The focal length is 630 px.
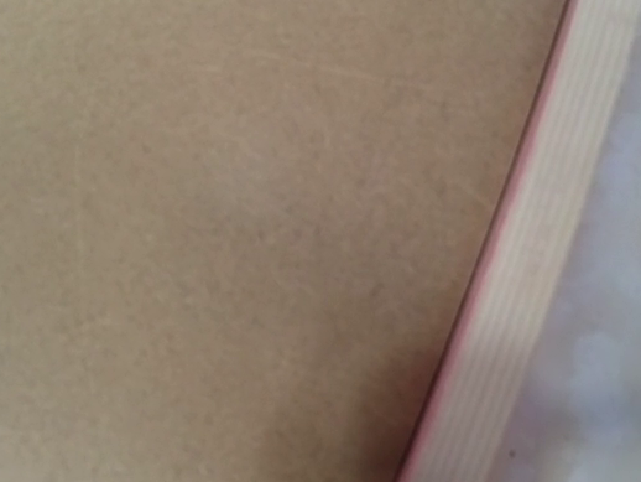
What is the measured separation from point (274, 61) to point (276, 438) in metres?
0.083

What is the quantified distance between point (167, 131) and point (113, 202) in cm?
2.0

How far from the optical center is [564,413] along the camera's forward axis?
130mm

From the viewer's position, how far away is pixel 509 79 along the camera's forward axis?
0.138m

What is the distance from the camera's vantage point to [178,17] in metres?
0.143

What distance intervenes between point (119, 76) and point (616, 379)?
133 mm

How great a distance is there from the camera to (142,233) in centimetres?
13.7

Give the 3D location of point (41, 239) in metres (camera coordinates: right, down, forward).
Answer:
(-0.064, 0.000, 0.138)

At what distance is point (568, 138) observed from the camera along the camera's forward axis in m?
0.136

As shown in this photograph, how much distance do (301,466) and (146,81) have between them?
0.093m

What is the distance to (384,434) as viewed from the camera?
13.1 cm

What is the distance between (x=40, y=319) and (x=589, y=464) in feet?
0.419

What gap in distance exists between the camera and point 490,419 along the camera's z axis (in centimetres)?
13.1

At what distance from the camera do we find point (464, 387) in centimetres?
13.2

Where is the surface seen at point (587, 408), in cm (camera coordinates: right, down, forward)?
(5.9, 3.7, 13.0)

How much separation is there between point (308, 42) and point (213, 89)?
0.024 meters

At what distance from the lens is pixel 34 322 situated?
0.448 ft

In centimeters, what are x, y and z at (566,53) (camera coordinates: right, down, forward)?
(5.7, -4.4, 13.8)
